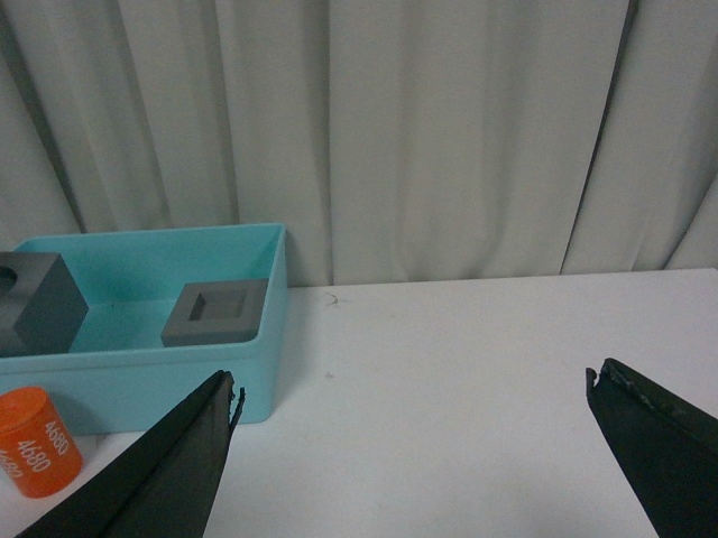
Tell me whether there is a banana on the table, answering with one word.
No
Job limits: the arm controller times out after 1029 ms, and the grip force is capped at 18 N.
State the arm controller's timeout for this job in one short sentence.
The arm controller times out after 1029 ms.
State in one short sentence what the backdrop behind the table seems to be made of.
It seems to be made of fabric.
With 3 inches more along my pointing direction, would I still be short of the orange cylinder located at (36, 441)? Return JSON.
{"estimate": true}
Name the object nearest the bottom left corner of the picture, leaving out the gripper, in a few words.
An orange cylinder with white numbers
